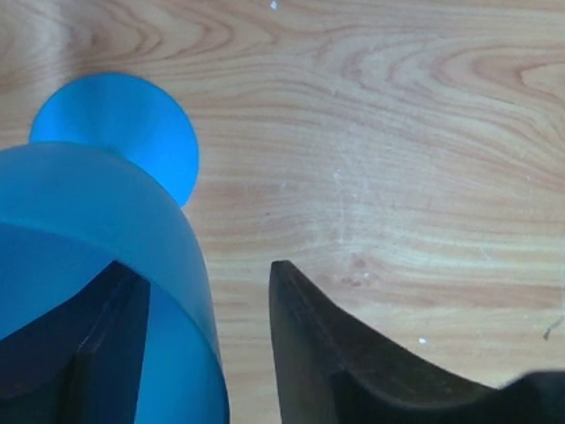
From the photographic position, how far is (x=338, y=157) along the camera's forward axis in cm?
26.6

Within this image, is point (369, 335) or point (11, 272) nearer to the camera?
point (369, 335)

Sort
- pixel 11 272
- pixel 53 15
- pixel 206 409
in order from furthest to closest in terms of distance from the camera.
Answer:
pixel 53 15, pixel 11 272, pixel 206 409

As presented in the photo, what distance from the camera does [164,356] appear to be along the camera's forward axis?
14.5 cm

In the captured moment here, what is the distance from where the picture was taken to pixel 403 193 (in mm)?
277

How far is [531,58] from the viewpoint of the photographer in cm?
26.0

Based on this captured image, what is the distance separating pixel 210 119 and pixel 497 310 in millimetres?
175

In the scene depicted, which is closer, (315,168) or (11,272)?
(11,272)

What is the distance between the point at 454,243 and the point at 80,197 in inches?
8.61

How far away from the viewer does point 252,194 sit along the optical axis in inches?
10.51

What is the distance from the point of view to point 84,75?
23.5 centimetres

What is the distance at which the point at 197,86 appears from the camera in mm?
244

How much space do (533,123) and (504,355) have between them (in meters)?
0.124

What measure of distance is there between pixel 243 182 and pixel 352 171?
0.050m

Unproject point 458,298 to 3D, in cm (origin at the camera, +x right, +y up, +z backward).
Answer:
(8.6, -4.3, -30.4)

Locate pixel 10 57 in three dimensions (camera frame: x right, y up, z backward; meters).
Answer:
(-0.113, 0.064, -0.228)

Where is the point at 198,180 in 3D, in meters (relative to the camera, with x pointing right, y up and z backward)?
(-0.038, 0.014, -0.261)

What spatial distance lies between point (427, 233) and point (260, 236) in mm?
79

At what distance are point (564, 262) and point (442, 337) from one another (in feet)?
0.227

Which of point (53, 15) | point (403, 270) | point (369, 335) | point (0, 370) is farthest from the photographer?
point (403, 270)

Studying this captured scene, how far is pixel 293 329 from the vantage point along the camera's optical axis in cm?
10.4

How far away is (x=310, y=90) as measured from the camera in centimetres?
25.2

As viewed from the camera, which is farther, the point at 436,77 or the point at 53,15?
the point at 436,77
